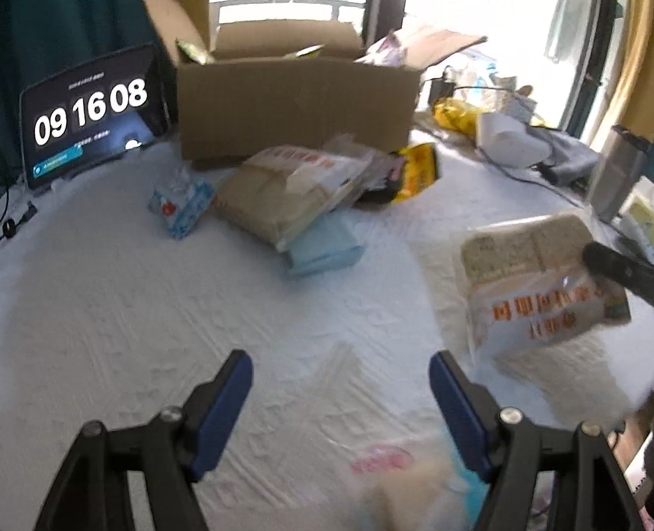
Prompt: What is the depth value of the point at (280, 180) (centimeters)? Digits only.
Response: 22.9

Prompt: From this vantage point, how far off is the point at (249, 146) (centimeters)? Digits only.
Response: 29.5

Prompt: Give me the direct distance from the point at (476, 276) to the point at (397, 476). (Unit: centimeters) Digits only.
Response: 13.0

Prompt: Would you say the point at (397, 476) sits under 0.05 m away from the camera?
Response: No.

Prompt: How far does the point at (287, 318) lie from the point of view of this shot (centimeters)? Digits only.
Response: 19.1

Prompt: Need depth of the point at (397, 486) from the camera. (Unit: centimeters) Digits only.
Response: 12.0

